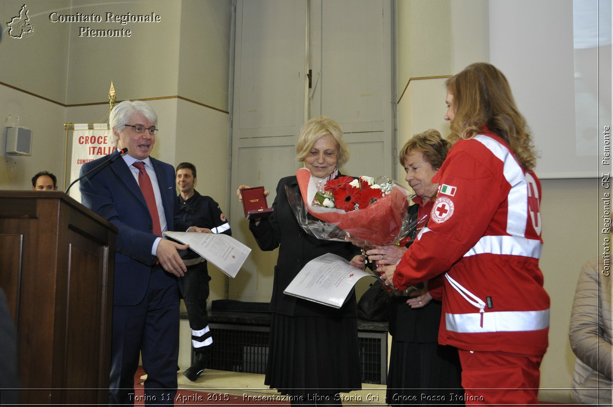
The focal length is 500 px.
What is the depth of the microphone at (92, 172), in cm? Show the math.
Opposite edges: (65, 191), (127, 148)
True span across the line of sight ≈ 33.9 cm
Span in the image = sqrt((127 - 65)^2 + (191 - 148)^2) = 75 px
Distance from the camera = focal length * true span / span in the image = 500 * 33.9 / 75 = 226.0 cm
